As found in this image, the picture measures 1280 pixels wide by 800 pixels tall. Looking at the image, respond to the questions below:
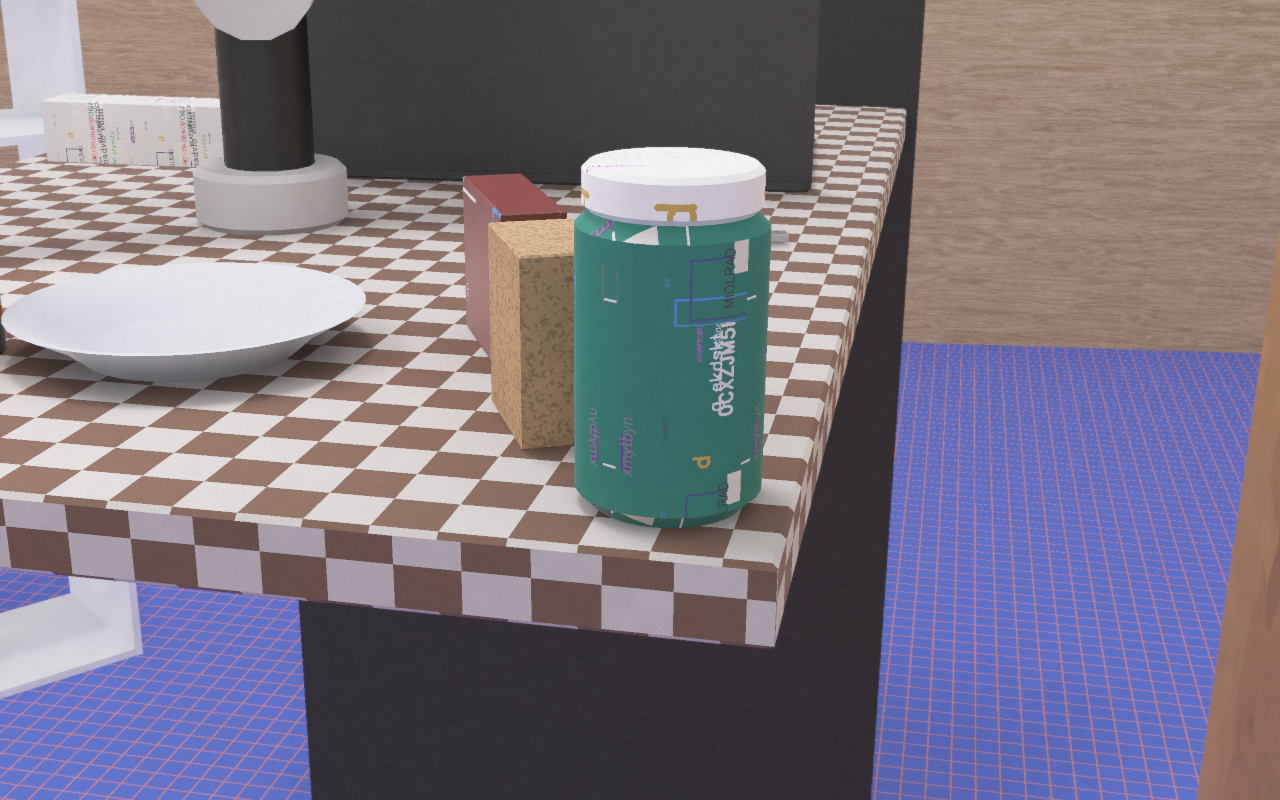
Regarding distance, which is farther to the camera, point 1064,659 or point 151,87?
point 151,87

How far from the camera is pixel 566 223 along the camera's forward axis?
1.996 feet

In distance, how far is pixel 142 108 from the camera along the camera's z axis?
110.4cm

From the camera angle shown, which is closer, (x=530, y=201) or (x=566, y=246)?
(x=566, y=246)

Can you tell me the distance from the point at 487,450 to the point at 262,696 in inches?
70.28

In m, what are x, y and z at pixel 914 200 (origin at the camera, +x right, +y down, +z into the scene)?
(0.680, -0.494, 3.860)

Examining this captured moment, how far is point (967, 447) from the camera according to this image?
3.25 meters

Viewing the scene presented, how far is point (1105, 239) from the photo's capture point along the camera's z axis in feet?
12.65

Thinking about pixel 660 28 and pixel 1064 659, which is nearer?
pixel 660 28

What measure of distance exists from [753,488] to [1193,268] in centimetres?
361.7

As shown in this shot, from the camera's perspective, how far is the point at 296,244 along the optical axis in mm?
892

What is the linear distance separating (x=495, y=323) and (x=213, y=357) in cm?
11.9

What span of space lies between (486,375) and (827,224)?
0.36m

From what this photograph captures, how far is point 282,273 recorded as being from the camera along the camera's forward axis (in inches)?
29.61

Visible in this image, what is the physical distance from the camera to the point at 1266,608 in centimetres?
135.8

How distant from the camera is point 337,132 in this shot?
1065 mm

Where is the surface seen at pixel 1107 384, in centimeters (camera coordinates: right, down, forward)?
(110.0, -3.6, 366.8)
